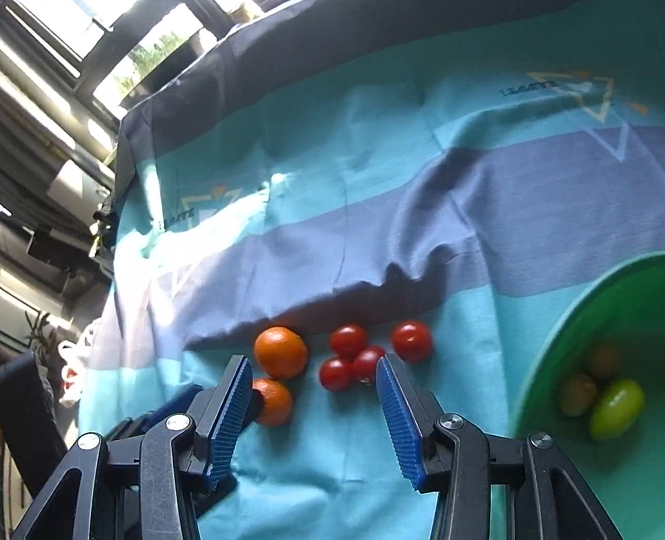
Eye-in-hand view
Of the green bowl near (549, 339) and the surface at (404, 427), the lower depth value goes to the surface at (404, 427).
